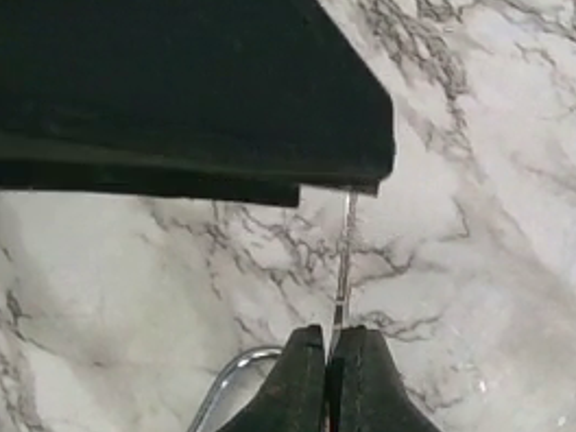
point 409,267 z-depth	334 mm.
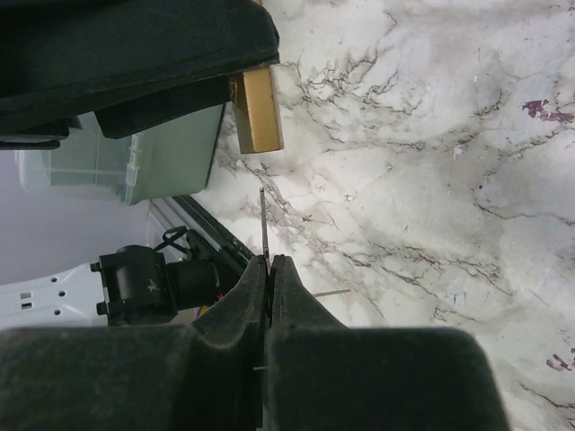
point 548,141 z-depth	188 mm.
